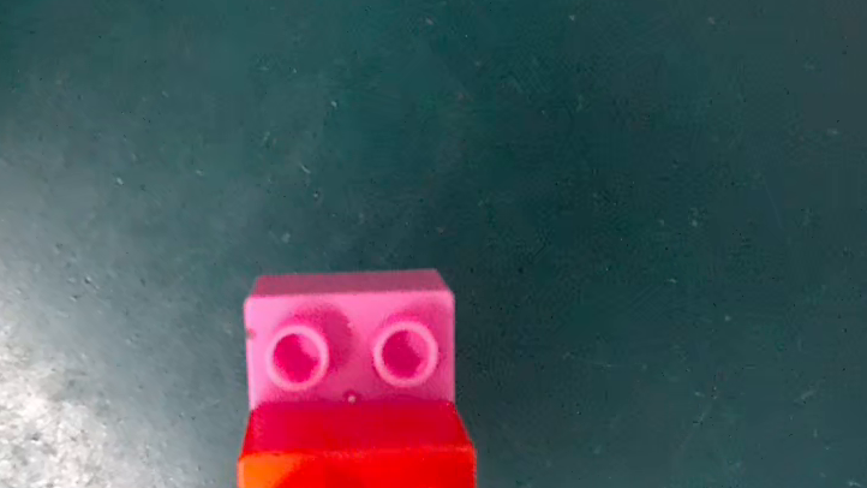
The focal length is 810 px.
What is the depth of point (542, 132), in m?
0.216
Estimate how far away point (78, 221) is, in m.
0.217
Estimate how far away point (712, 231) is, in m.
0.223
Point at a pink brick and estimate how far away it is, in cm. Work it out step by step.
Pixel: (342, 334)
Opposite edges: (247, 341), (453, 335)
Span in pixels = √((453 − 247)² + (341 − 335)²) = 206 px
Real span ≈ 3.1 cm
Distance from the camera = focal length × real span ÷ span in pixels = 810 × 3.1 ÷ 206 = 12.2 cm
